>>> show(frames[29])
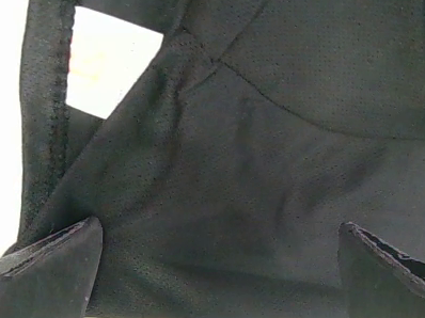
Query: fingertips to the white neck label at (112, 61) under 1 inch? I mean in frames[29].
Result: No.
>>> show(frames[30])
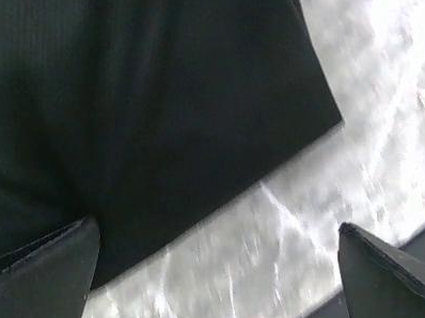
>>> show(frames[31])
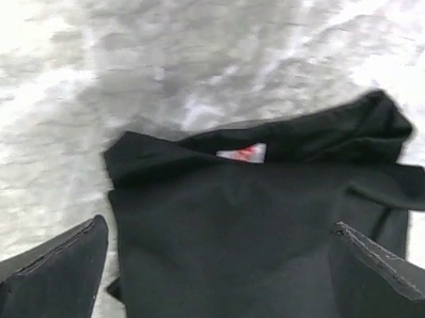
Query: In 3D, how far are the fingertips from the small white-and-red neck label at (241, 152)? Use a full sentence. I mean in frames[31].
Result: The gap between the jaw tips and the small white-and-red neck label at (241, 152) is about 4.6 inches.
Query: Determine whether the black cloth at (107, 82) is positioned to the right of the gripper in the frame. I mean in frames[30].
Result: No.
